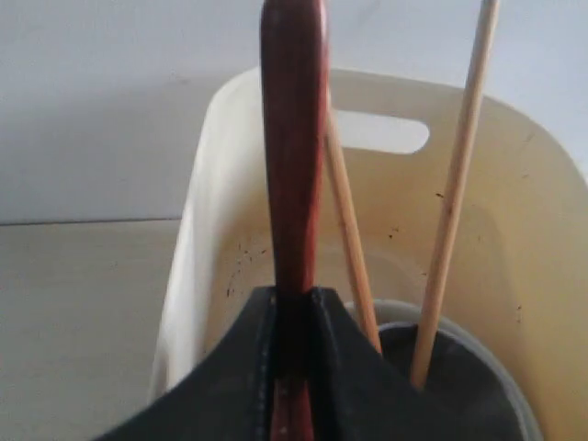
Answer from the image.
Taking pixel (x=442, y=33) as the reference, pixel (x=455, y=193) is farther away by 0.038 metres.
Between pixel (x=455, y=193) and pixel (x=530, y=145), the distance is 0.053 metres.
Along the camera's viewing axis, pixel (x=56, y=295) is 0.276 metres out.
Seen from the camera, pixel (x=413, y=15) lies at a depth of 0.227 metres.
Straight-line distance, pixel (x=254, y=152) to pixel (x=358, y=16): 0.087 metres.
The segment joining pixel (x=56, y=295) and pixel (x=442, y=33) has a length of 0.267 metres.
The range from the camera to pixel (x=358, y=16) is 0.223 metres.
